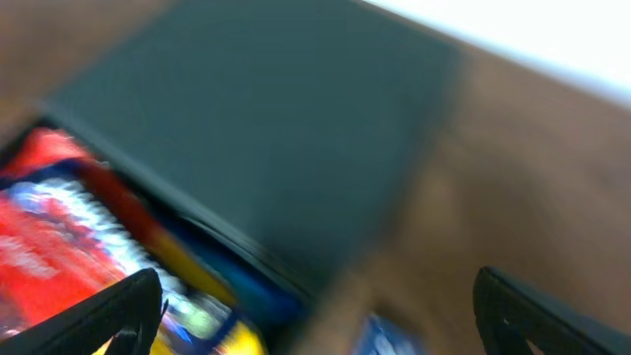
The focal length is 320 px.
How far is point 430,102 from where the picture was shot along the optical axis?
7.28 inches

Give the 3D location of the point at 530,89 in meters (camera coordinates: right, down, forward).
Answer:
(0.201, -0.080, 0.292)

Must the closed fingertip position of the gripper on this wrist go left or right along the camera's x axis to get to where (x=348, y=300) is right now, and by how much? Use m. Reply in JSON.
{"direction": "right", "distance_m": 0.025}

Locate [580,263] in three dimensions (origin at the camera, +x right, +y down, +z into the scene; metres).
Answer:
(0.192, 0.063, 0.227)

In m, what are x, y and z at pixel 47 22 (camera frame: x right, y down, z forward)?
(-0.268, -0.156, 0.321)

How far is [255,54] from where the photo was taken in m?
0.198

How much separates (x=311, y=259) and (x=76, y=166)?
0.485 feet

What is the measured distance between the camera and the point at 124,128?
0.572ft

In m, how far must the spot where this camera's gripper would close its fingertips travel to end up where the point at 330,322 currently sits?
0.132

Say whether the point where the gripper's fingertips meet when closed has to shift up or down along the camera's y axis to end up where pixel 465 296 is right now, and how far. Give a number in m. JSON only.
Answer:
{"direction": "down", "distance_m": 0.048}

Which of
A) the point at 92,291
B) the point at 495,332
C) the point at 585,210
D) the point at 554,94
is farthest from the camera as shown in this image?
the point at 554,94

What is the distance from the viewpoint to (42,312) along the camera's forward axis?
151 mm

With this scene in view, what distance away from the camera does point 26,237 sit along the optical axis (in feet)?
0.538

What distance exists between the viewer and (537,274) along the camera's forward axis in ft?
0.734

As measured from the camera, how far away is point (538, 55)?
0.309m

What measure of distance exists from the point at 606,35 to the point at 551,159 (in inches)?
5.11

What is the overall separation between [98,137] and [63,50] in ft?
0.685

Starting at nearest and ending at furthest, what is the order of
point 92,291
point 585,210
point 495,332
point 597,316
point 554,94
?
point 495,332
point 92,291
point 597,316
point 585,210
point 554,94

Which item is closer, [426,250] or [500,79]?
[426,250]

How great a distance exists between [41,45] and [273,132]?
295mm

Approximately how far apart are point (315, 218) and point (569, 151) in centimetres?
24.3

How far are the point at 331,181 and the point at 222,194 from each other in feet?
0.181

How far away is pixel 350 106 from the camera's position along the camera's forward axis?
18.3 cm

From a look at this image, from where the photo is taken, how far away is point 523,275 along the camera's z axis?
22.4 cm

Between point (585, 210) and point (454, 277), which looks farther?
point (585, 210)

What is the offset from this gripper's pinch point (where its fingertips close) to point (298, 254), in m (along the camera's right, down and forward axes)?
(-0.006, 0.002, 0.053)
